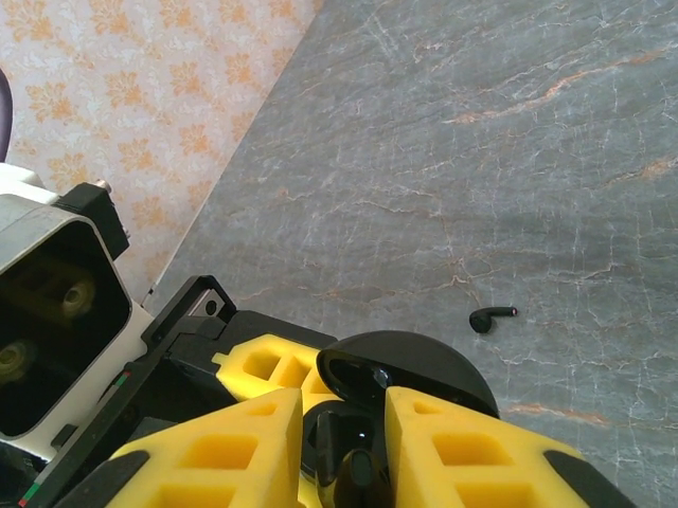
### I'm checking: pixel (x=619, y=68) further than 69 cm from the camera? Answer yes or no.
no

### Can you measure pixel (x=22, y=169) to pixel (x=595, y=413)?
29.2 cm

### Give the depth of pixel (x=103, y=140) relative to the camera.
59.9 cm

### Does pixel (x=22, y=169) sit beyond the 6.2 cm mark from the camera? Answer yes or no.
yes

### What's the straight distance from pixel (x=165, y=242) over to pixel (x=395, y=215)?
46.8 cm

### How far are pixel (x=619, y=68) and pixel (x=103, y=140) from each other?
63.1 cm

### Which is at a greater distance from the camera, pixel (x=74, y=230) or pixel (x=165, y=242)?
pixel (x=165, y=242)

